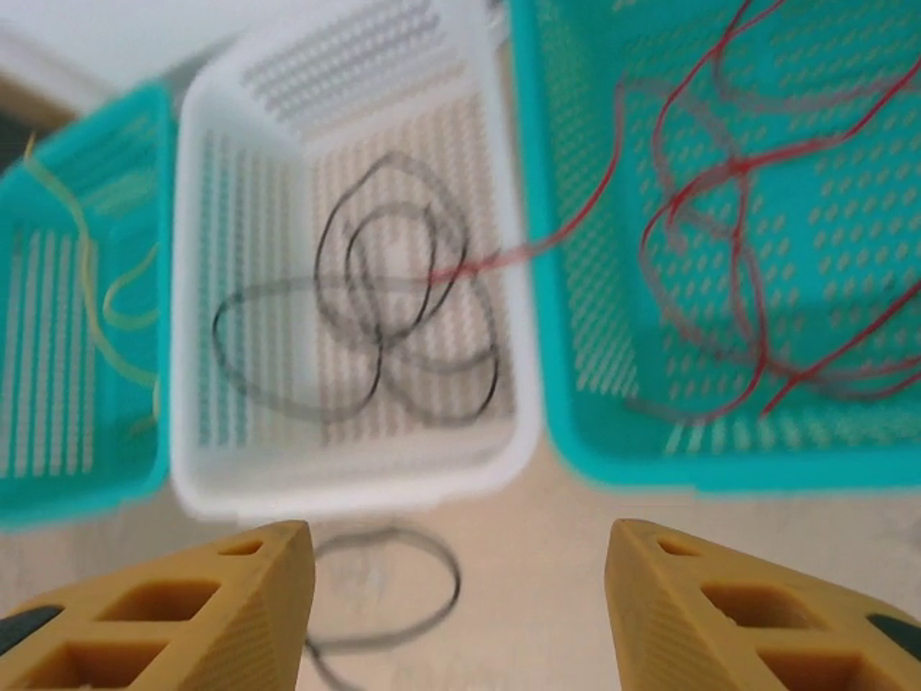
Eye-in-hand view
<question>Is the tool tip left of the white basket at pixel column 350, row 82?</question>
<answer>No</answer>
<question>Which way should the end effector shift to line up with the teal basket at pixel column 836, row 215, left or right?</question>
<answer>Right</answer>
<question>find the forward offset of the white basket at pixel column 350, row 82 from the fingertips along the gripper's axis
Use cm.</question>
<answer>43.0 cm</answer>
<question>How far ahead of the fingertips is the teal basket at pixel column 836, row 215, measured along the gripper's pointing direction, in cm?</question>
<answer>25.4 cm</answer>
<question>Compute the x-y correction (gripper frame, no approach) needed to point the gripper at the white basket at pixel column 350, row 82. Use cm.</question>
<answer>Left 9.2 cm, up 5.4 cm</answer>
